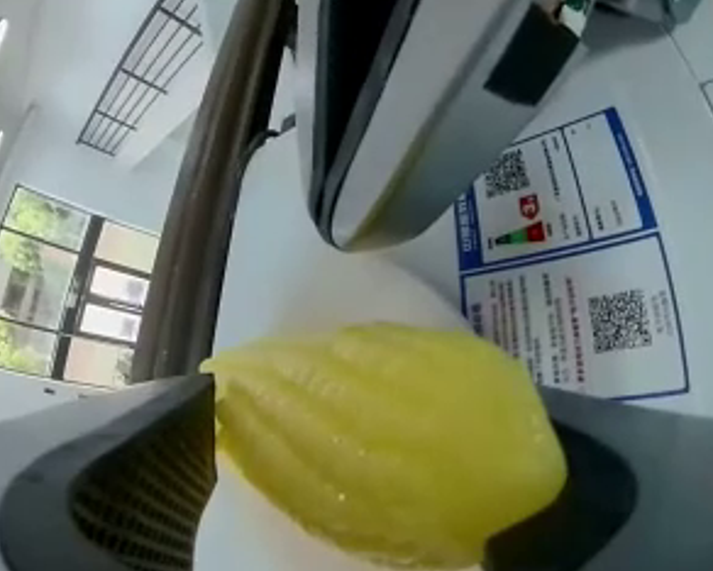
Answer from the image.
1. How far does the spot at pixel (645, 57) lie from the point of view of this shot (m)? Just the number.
0.11
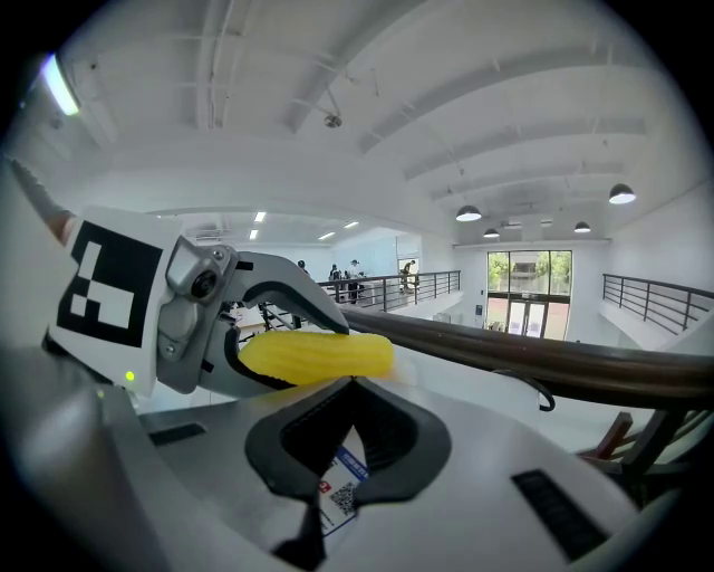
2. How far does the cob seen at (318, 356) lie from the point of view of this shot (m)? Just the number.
0.13
